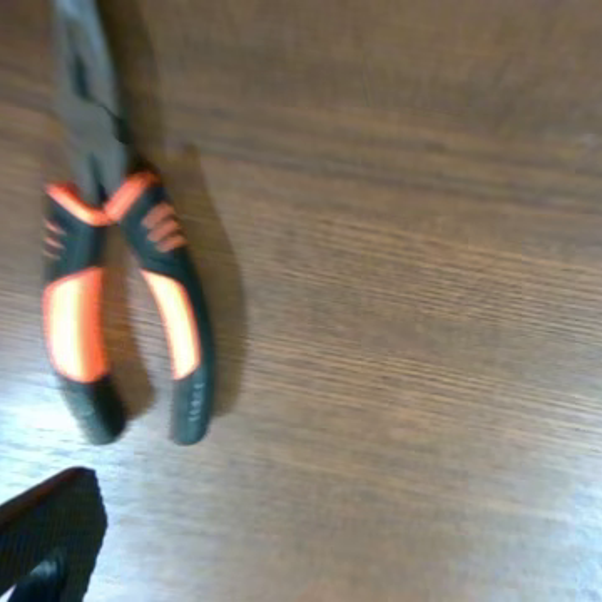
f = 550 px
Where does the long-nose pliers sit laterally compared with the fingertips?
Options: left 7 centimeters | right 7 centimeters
left 7 centimeters
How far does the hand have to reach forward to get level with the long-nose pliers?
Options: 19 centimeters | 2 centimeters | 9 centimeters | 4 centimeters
9 centimeters
